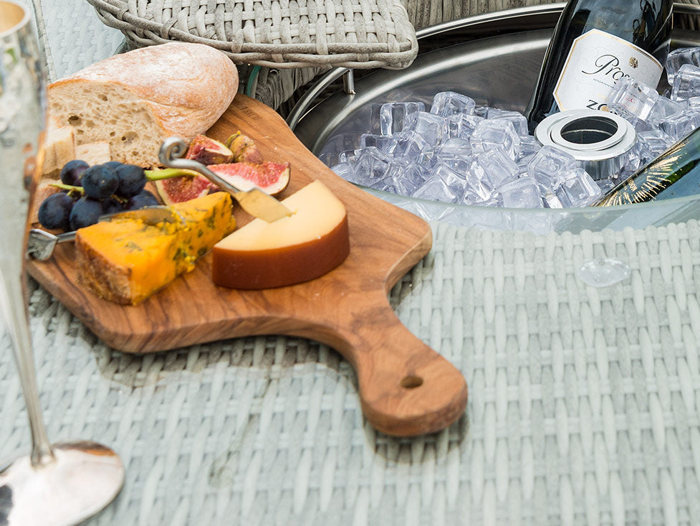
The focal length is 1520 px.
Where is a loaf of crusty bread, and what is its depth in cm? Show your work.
Position in the image: (145, 99)
Edge pixels: (51, 118), (237, 78)
Apparent size = √((237 - 51)² + (118 - 78)²) = 190 px
Actual size ≈ 12.6 cm
Distance = focal length × actual size / apparent size = 1520 × 12.6 / 190 = 100.8 cm
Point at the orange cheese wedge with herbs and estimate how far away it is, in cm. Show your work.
Position in the image: (149, 247)
Edge pixels: (78, 279), (231, 215)
Apparent size = √((231 - 78)² + (279 - 215)²) = 166 px
Actual size ≈ 9.6 cm
Distance = focal length × actual size / apparent size = 1520 × 9.6 / 166 = 87.9 cm
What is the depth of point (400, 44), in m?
1.049
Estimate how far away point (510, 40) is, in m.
1.367
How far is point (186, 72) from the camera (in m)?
1.012
